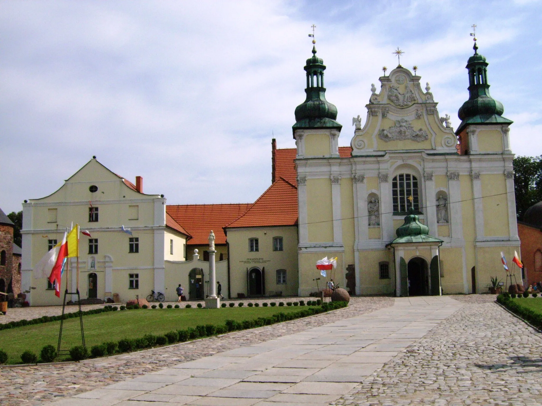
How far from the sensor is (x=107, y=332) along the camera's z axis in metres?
19.6

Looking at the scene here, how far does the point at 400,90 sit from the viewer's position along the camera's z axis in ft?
149

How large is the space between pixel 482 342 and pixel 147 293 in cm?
3410

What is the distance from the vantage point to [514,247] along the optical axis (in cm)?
4381

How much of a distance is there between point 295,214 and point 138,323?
2657cm

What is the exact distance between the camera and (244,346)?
51.1ft

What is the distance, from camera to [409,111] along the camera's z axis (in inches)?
1767

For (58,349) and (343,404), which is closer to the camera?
(343,404)

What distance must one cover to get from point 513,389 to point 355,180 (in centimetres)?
3555

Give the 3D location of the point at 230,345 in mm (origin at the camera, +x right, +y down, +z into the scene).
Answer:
(-1069, 3775, 15828)

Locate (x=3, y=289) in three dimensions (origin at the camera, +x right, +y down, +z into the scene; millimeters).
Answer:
(-25468, 8221, 56844)

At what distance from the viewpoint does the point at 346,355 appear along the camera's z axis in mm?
13297

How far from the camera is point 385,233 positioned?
144 ft

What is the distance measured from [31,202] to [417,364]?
40874 millimetres

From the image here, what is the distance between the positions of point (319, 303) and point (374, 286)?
42.8ft

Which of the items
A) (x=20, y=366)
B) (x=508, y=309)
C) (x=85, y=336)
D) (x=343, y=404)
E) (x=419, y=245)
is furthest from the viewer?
(x=419, y=245)

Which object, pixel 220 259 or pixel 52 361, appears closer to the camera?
pixel 52 361

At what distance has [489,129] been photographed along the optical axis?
45.0 metres

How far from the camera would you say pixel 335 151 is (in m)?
44.6

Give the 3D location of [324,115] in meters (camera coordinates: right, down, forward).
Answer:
(4.02, -6.60, 45.22)

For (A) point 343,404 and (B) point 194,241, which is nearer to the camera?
(A) point 343,404

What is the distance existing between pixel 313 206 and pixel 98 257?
16.8 m

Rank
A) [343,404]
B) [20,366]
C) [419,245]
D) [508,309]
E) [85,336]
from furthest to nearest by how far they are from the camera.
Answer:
[419,245] → [508,309] → [85,336] → [20,366] → [343,404]
